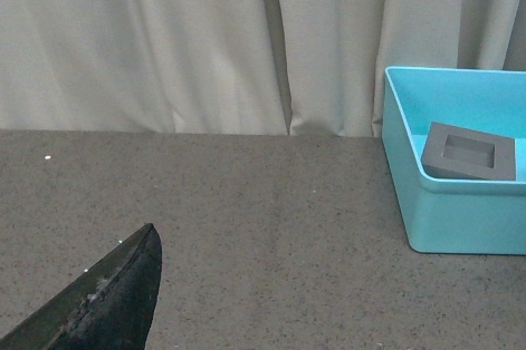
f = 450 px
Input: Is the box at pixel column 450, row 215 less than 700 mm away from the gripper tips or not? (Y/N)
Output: Y
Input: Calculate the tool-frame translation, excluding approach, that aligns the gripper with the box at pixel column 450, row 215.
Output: 131 mm right / 192 mm down
